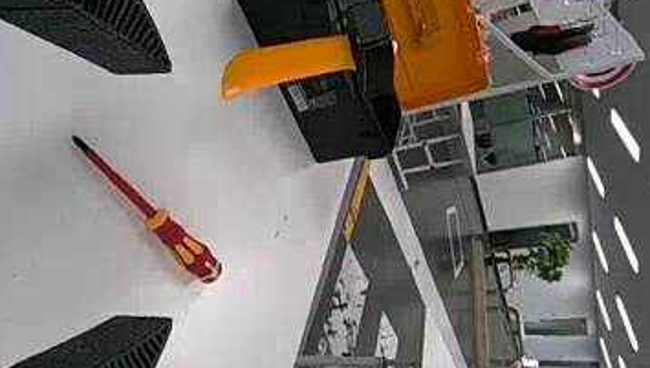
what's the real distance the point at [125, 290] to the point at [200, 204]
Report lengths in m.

0.136

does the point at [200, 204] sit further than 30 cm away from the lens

Yep

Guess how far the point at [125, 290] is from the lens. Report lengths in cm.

36.2

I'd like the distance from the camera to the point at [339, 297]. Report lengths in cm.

241.6

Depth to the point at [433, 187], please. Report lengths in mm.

5543

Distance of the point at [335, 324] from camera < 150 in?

Yep

